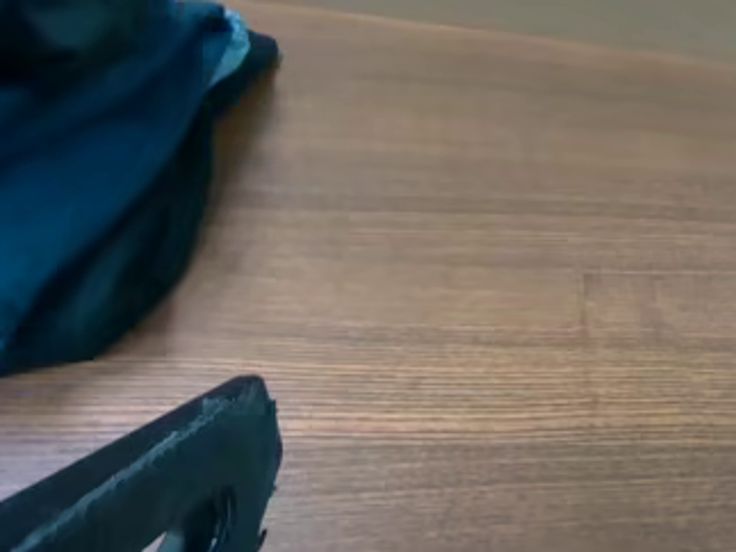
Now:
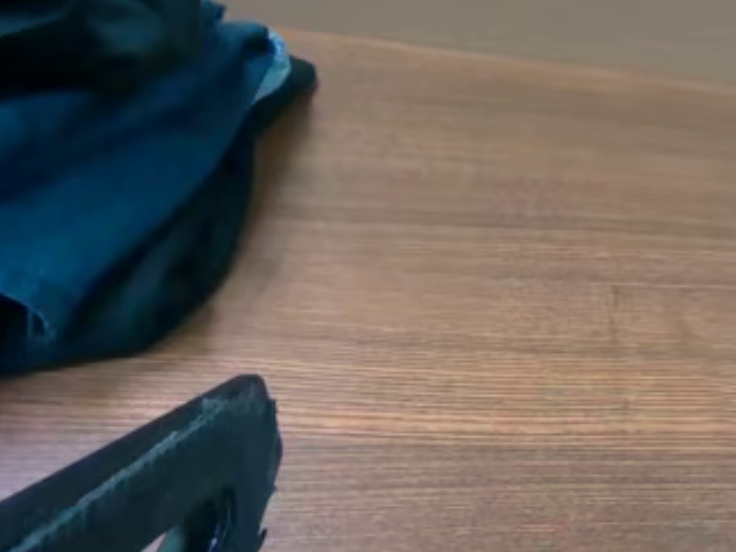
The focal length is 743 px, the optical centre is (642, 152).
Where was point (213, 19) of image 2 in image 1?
out of view
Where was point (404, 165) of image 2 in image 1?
[370, 147]
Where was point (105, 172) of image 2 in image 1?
[50, 170]
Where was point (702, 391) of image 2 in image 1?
[672, 382]
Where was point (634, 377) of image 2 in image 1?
[604, 369]
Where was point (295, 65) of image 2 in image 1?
[255, 41]
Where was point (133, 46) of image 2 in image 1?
[73, 38]
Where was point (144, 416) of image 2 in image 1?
[102, 422]
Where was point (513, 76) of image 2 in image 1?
[483, 50]
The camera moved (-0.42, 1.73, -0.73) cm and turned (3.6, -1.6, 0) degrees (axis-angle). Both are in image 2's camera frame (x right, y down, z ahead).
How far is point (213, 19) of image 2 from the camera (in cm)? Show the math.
Same point in image 1: out of view, so can't triangulate
Estimated depth ≈ 41.3 cm
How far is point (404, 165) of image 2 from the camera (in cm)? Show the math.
Same point in image 1: (370, 147)
Lens distortion: small
With the camera's turn undone = (370, 147) rotated by (-3.6, 1.6, 0) degrees = (393, 194)
Disparity in y = 194 - 165 = 29 px
Pixels from centre = 194 - 152 = 42 px
Depth = (focal length × move down - pixels from centre × move ahead) / disparity = (743 × 1.73 - 42 × (-0.73)) / 29 = (1285.39 - (-30.66)) / 29 = 1316.05 / 29 = 45.4 cm
